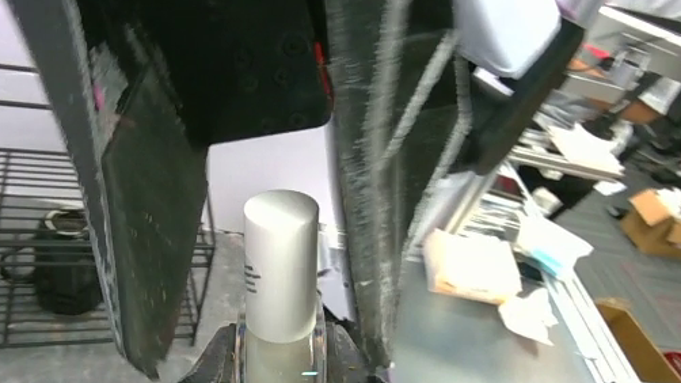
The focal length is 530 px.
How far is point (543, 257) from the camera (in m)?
0.975
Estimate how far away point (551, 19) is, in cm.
36.2
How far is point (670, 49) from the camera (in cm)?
91.5
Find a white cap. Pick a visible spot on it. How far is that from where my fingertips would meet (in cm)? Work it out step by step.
Where the fingertips would meet: at (285, 336), depth ≈ 14.9 cm
White cap: at (281, 219), depth ≈ 10.5 cm
Ahead = object depth − fingertip depth = 10.5 − 14.9 = -4.4 cm
Right of the fingertips ≈ 0.0 cm
Down from the fingertips ≈ -2.8 cm
Straight-line distance = √(ahead² + right² + down²) = √((-4.4)² + 0.0² + (-2.8)²) = 5.2 cm
